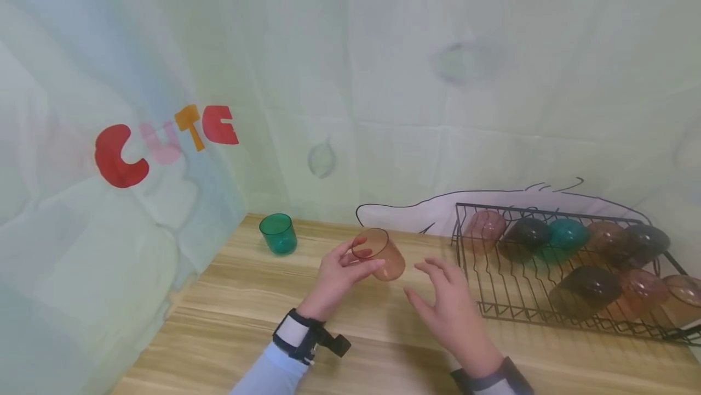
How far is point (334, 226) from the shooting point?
0.744 metres

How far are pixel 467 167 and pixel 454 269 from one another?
24.6 cm

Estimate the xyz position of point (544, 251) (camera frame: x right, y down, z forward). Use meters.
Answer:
(0.414, 0.134, 0.604)

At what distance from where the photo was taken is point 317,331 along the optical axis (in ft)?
1.282

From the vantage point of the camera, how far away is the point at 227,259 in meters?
0.644

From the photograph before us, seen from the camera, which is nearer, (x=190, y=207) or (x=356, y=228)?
(x=190, y=207)

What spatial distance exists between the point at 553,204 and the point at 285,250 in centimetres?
62.8

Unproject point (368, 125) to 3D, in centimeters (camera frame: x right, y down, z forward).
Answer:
(1.5, -15.3, 51.5)

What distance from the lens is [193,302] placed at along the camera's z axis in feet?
1.840

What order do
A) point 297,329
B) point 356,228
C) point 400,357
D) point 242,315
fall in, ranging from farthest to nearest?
point 356,228 → point 242,315 → point 400,357 → point 297,329

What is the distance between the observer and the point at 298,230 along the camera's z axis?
2.492 ft

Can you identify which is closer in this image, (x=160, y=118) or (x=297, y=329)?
(x=297, y=329)

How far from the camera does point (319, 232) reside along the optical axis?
2.503 ft

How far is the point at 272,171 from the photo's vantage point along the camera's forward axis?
0.645 metres

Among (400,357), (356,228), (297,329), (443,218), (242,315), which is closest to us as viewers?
(297,329)

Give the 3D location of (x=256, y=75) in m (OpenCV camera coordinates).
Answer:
(-0.190, -0.245, 0.484)

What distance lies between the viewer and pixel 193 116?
526 mm

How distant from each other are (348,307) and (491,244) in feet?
1.191

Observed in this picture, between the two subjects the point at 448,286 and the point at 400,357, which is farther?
the point at 400,357

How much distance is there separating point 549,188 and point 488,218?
0.139 m

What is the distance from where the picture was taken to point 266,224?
1.997 feet

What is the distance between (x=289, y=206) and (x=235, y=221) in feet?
0.487

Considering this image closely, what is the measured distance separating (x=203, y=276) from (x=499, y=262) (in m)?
0.668
